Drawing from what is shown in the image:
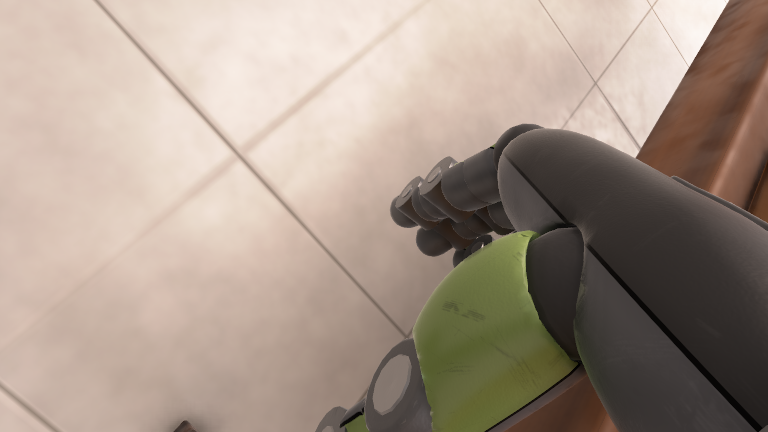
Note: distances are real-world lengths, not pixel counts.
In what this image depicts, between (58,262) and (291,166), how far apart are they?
37.6 centimetres

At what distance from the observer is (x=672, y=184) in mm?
88

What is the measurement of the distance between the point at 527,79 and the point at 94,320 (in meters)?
1.041

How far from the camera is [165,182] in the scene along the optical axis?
77.0 centimetres

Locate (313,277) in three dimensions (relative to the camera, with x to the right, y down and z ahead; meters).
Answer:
(-0.123, 0.107, 0.864)

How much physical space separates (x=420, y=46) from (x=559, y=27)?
47.9 cm

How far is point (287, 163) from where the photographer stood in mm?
875

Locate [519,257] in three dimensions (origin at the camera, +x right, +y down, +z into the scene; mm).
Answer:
(24, 7, 89)

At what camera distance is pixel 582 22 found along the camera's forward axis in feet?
4.501

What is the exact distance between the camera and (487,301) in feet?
0.291

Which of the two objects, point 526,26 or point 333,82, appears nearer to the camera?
point 333,82

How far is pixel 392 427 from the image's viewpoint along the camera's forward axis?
0.099 m

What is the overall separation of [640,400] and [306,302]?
2.665 ft

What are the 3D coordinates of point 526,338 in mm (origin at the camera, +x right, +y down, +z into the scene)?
(24, 21, 85)

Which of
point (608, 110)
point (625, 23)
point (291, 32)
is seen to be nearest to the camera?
point (291, 32)

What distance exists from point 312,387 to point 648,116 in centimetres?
123.4

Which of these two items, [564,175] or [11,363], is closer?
[564,175]

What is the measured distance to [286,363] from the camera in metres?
0.816

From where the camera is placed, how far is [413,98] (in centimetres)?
103.7

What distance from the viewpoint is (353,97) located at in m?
0.965

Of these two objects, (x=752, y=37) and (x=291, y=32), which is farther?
(x=291, y=32)

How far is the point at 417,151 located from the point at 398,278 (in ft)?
0.869

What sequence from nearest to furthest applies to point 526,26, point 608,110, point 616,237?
point 616,237 < point 526,26 < point 608,110
